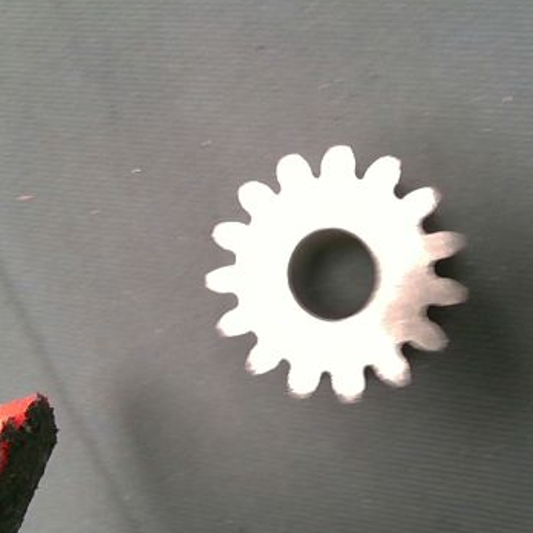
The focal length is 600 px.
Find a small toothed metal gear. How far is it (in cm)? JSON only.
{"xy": [337, 199], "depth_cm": 9.7}
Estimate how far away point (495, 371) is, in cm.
11.3
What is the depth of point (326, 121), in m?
0.120
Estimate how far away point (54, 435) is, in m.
0.094
